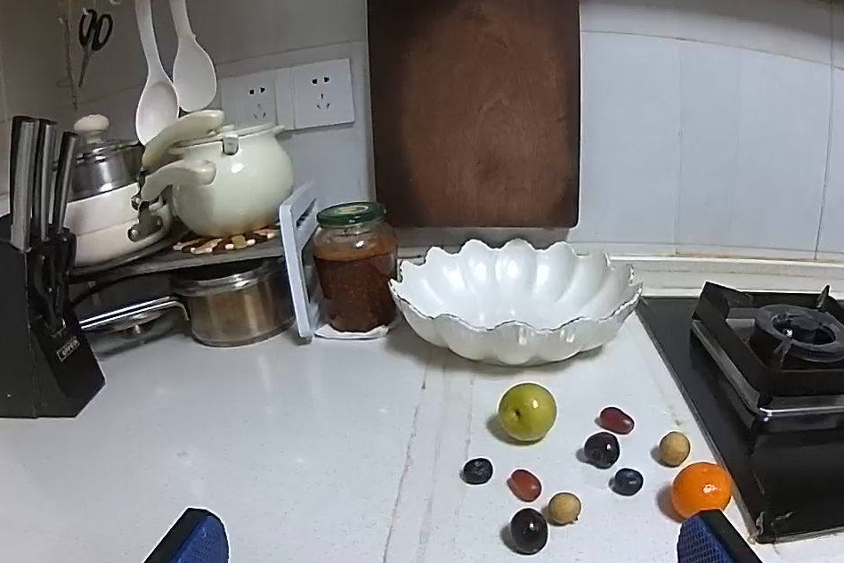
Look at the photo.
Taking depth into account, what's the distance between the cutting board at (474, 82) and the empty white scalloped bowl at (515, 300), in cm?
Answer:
Roughly 28.8 centimetres in a straight line.
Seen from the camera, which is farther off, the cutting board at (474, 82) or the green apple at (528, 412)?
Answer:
I think the cutting board.
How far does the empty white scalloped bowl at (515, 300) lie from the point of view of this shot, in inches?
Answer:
The depth is 27.9 inches.
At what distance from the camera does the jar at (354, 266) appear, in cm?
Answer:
Maybe 61.2 centimetres.
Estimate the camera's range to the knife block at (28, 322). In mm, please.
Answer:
It's roughly 452 millimetres from the lens.
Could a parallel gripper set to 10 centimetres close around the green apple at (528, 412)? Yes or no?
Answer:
Yes.
